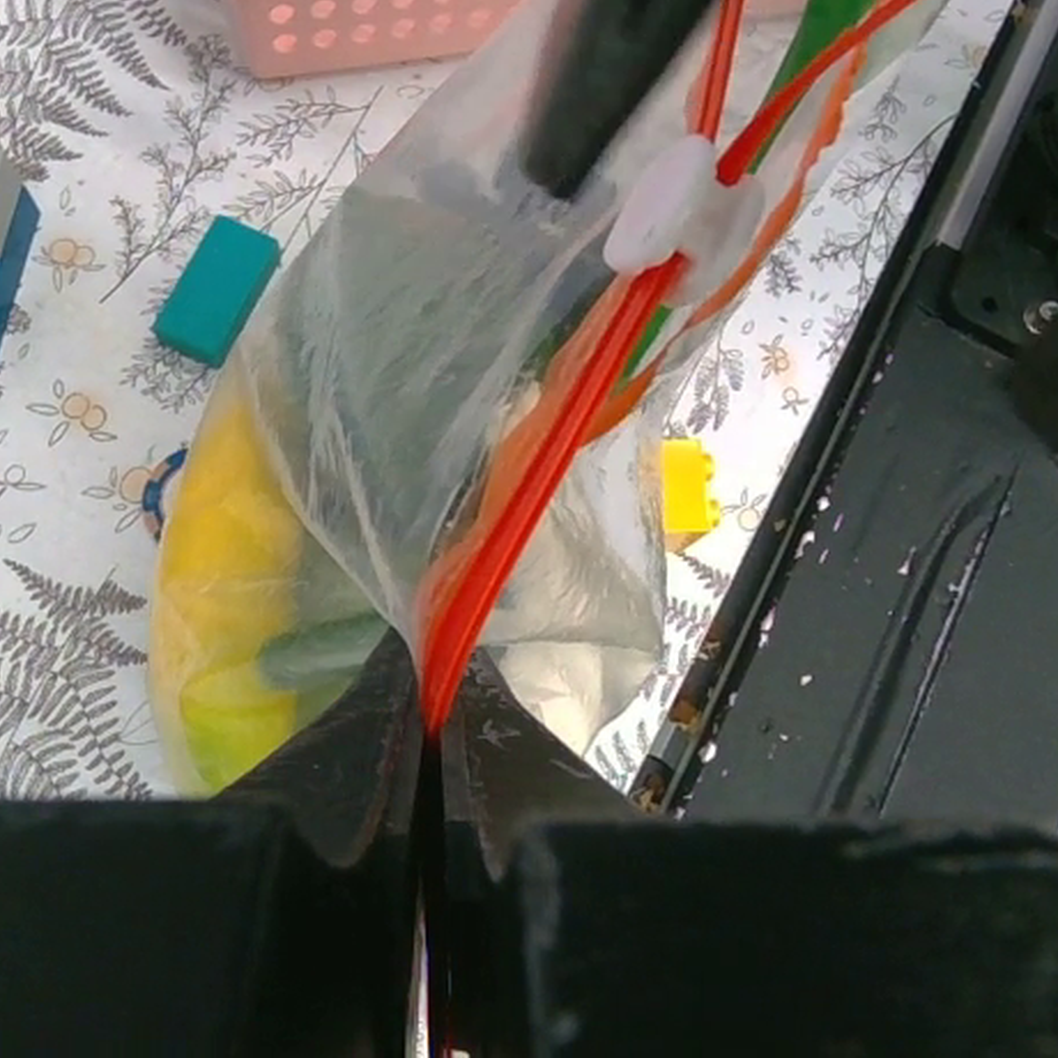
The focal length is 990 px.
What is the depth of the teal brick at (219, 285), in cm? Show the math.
Actual span: about 5.3 cm
Edge pixels: (181, 353), (253, 227)
Apparent span = sqrt((253 - 181)^2 + (353 - 227)^2) = 145 px
Distance = focal length * actual span / apparent span = 990 * 5.3 / 145 = 36.2 cm
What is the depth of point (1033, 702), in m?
0.344
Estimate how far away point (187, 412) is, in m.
0.349
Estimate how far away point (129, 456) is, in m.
0.343
